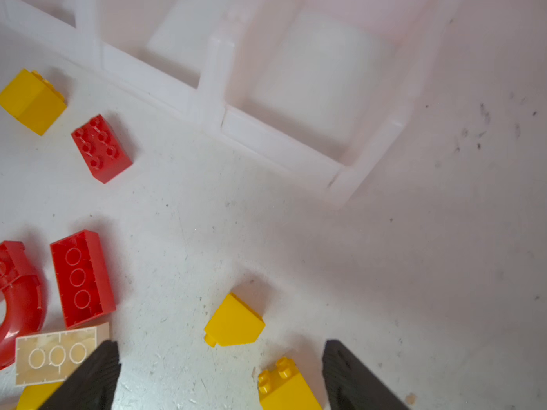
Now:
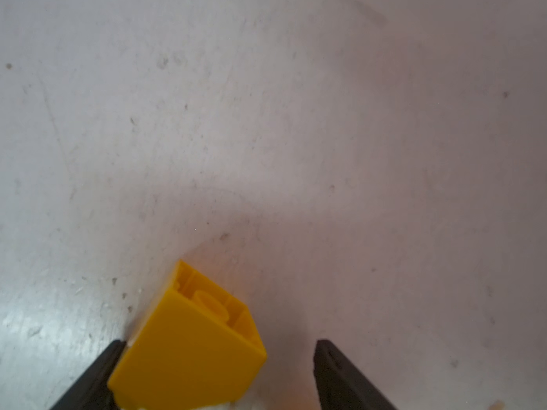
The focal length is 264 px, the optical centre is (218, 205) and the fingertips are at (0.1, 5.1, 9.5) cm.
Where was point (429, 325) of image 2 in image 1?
[362, 339]
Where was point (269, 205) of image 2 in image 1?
[272, 268]
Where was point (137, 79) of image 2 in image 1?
[216, 211]
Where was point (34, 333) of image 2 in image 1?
[163, 321]
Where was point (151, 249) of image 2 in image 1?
[217, 284]
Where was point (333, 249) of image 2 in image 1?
[305, 292]
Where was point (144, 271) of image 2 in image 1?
[214, 295]
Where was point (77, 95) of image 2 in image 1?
[192, 217]
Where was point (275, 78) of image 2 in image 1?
[275, 211]
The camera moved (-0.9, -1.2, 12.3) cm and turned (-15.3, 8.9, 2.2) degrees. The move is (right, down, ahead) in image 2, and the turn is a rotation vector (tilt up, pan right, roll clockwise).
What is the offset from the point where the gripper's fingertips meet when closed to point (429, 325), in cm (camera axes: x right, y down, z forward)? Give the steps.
Same point in image 1: (362, 339)
Lens distortion: small
Corrected for the turn = (362, 339) rotated by (15.3, -8.9, -2.2) degrees = (306, 250)
Disparity in x = 306 - 429 = -123 px
Pixels from centre = 306 - 218 = 88 px
Depth = (focal length * move right - pixels from centre * move ahead) / disparity = (264 * (-0.9) - 88 * 12.3) / (-123) = (-237.6 - 1082.4) / (-123) = -1320 / (-123) = 10.7 cm
Right of the camera: about 8.6 cm
Down from the camera: about 4.5 cm
From the fingertips = (right, down, depth) - fingertips = (8.6, 4.5, 10.7) - (0.1, 5.1, 9.5) = (8.5, -0.6, 1.2) cm
Is that point where the fingertips would close? no
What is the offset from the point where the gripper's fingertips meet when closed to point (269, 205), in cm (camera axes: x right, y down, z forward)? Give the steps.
Same point in image 1: (272, 268)
Lens distortion: small
Corrected for the turn = (272, 268) rotated by (15.3, -8.9, -2.2) degrees = (230, 194)
Disparity in x = 230 - 269 = -39 px
Pixels from centre = 230 - 218 = 12 px
Depth = (focal length * move right - pixels from centre * move ahead) / disparity = (264 * (-0.9) - 12 * 12.3) / (-39) = (-237.6 - 147.6) / (-39) = -385.2 / (-39) = 9.9 cm
Right of the camera = (x - centre x) * depth / focal length = (269 - 218) * 9.9 / 264 = 1.9 cm
Down from the camera = (y - centre y) * depth / focal length = (205 - 205) * 9.9 / 264 = 0.0 cm
From the fingertips = (right, down, depth) - fingertips = (1.9, 0.0, 9.9) - (0.1, 5.1, 9.5) = (1.8, -5.1, 0.4) cm
Is that point where the fingertips would close? no
